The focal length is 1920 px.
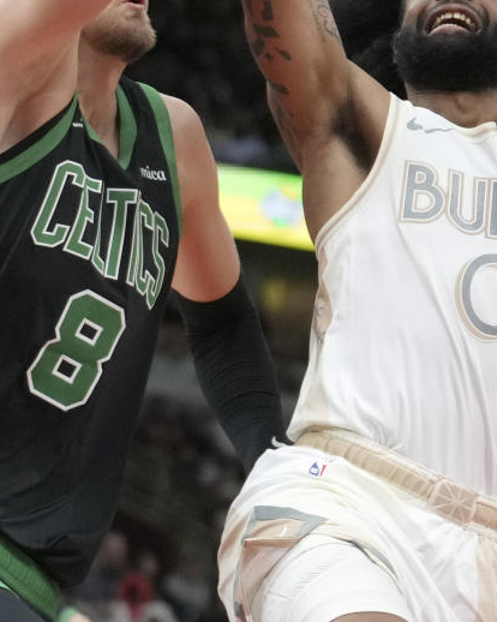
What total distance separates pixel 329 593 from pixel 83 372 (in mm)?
656

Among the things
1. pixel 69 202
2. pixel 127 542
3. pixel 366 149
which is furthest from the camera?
pixel 127 542

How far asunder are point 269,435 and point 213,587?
14.2 meters

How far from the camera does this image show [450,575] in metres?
4.15

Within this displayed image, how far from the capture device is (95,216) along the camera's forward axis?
380cm

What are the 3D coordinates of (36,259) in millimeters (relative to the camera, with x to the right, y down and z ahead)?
(-403, -97, 3668)

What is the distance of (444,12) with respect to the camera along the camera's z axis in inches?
184

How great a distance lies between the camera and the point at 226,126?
23399 mm

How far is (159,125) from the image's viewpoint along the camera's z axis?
4187 millimetres

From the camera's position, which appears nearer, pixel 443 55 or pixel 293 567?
pixel 293 567

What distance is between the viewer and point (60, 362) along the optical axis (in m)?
3.69

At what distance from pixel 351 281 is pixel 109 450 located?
81 centimetres

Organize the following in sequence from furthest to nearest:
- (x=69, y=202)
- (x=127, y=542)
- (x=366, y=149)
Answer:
(x=127, y=542)
(x=366, y=149)
(x=69, y=202)

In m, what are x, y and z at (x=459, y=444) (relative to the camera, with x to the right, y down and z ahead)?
(0.46, 0.29, 4.22)

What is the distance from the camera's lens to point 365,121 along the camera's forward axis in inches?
179

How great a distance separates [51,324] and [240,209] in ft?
62.1

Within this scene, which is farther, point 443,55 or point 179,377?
point 179,377

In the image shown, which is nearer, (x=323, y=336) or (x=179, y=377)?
(x=323, y=336)

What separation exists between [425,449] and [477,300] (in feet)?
1.18

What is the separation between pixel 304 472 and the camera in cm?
419

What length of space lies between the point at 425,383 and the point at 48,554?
99cm

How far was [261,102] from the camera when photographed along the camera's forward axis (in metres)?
24.1

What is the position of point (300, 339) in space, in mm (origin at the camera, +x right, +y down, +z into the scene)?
(693, 371, 25617)
